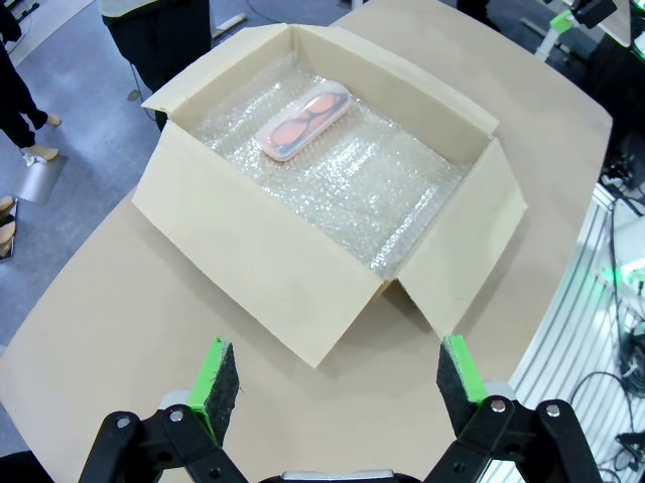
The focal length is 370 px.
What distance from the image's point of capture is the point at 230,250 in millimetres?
417

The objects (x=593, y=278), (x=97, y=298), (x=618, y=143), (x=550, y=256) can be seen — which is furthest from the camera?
(x=618, y=143)

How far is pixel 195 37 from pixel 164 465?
1.073 m

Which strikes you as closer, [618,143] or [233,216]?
[233,216]

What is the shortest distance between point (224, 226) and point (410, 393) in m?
0.303

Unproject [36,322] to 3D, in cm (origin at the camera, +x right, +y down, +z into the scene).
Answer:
(-43.1, 11.4, 42.3)

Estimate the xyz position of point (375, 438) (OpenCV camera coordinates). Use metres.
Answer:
(0.064, 0.232, 0.398)

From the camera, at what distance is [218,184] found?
413 mm

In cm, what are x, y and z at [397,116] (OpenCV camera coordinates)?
(11.5, -20.1, 52.9)

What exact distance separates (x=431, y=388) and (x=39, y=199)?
6.261 ft

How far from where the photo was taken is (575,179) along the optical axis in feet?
1.763

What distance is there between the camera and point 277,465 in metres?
0.383

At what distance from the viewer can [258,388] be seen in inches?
16.37

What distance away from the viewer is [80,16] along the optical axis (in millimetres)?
2026

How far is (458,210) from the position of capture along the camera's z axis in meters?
0.393

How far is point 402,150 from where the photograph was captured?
1.733 feet

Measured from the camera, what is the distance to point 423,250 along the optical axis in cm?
36.9

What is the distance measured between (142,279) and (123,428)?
424mm

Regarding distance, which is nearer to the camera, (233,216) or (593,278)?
(233,216)

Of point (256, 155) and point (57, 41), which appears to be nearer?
point (256, 155)

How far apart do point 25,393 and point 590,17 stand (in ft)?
3.076

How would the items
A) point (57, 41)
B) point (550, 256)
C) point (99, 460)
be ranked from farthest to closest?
point (57, 41) → point (550, 256) → point (99, 460)

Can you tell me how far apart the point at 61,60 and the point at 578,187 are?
2.866 m
